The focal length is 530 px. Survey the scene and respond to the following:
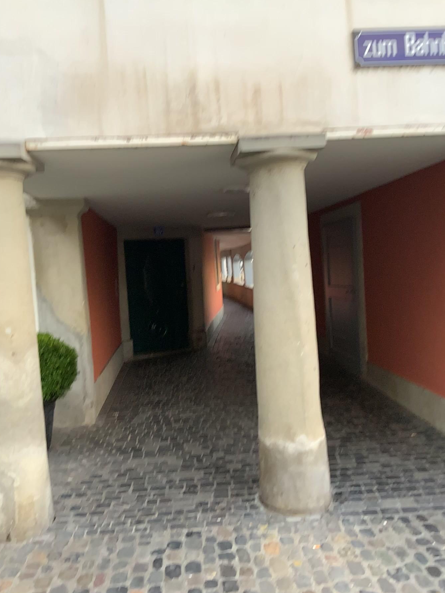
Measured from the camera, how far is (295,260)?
3.16 meters

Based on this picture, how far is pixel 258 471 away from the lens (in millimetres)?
3568

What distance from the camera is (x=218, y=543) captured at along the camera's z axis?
287 centimetres

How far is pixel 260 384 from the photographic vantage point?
3241 millimetres

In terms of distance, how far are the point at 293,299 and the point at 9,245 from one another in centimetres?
167

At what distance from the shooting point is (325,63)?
3073mm

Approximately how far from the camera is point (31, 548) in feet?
9.59

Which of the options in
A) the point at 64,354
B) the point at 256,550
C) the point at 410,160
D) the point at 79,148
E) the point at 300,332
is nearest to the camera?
the point at 256,550

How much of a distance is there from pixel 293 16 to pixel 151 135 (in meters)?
1.07

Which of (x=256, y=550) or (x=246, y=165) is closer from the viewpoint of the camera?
(x=256, y=550)

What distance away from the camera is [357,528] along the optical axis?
9.72ft

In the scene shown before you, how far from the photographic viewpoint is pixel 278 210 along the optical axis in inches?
123

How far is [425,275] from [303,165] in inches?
74.2

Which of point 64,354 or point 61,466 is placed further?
point 64,354

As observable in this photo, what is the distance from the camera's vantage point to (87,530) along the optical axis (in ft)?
10.1

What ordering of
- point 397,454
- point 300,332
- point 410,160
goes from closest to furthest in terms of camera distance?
point 300,332, point 397,454, point 410,160

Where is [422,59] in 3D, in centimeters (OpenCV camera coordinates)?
(118, -140, 311)

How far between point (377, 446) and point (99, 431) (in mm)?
2393

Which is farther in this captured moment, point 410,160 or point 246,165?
point 410,160

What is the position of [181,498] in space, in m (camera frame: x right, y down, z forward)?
(-0.26, 1.30, 3.42)

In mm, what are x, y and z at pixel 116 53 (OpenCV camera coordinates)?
(-594, -1363, 2974)

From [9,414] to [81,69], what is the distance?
1.99m

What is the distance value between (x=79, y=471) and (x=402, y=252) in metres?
3.29
